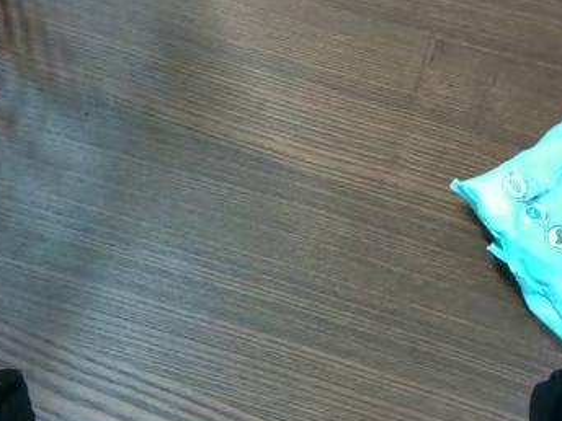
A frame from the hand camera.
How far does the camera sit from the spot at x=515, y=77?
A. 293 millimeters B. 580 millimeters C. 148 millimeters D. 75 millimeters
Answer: A.
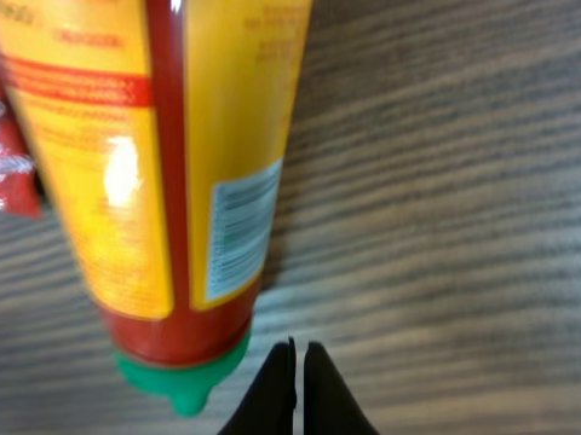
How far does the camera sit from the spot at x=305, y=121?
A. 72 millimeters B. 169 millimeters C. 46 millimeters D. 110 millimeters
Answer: D.
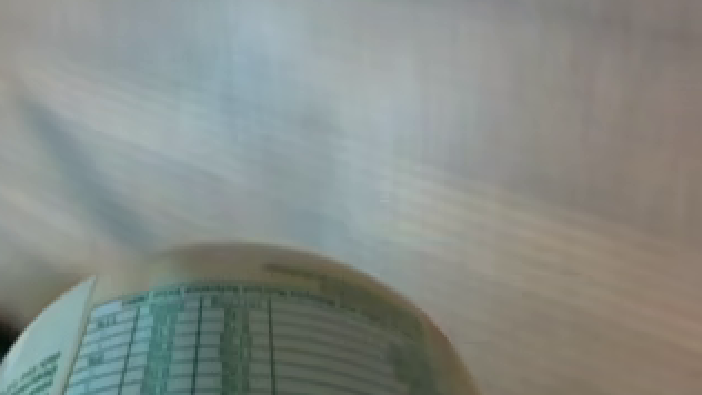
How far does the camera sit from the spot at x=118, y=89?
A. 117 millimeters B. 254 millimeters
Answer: B.
